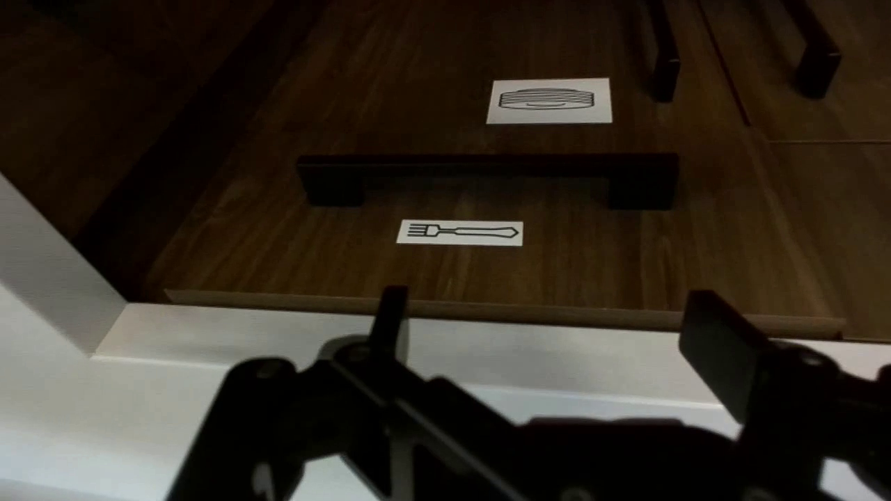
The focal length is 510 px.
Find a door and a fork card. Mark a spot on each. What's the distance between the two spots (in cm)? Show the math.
Door: pixel (417, 84), depth: about 43.2 cm
Fork card: pixel (459, 233), depth: about 29.5 cm
Gap in the image plane: about 13.5 cm
Depth gap = 43.2 - 29.5 = 13.7 cm
Straight-line distance = sqrt(gap in the image plane^2 + depth gap^2) = sqrt(13.5^2 + 13.7^2) = 19.2 cm
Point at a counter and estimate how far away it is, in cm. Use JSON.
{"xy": [528, 354], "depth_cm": 24.5}
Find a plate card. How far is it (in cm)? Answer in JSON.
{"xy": [550, 103], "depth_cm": 38.9}
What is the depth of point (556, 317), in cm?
25.7
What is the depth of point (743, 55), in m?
0.409
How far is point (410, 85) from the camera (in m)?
0.432
